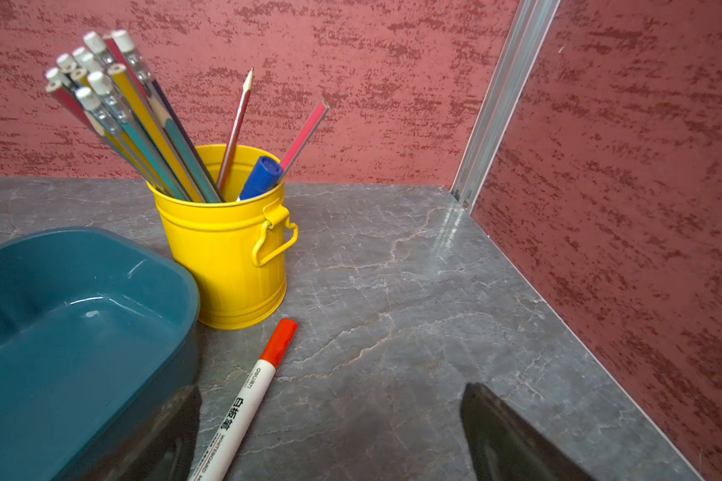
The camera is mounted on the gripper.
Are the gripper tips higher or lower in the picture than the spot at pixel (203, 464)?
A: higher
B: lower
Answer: A: higher
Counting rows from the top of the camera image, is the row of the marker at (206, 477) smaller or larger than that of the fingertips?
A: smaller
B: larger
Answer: B: larger
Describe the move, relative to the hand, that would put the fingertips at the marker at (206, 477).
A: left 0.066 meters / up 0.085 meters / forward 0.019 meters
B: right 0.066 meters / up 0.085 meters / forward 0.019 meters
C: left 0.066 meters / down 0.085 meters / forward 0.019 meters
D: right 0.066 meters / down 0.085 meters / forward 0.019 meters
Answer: C: left 0.066 meters / down 0.085 meters / forward 0.019 meters
